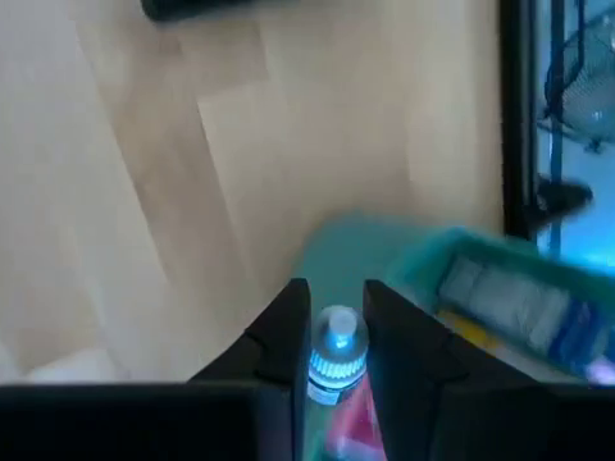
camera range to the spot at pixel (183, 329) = 27.1 cm
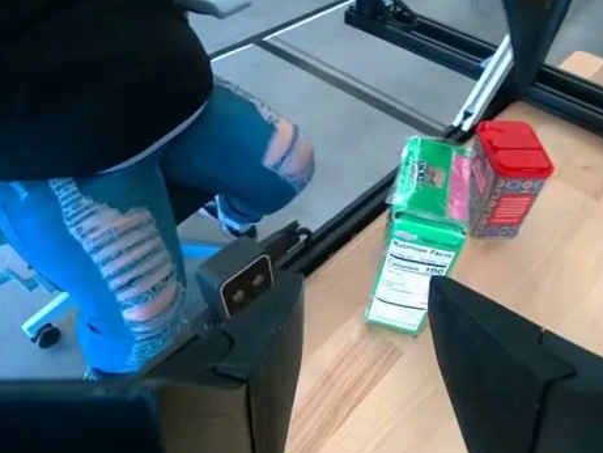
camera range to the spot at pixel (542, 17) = 23.4 cm
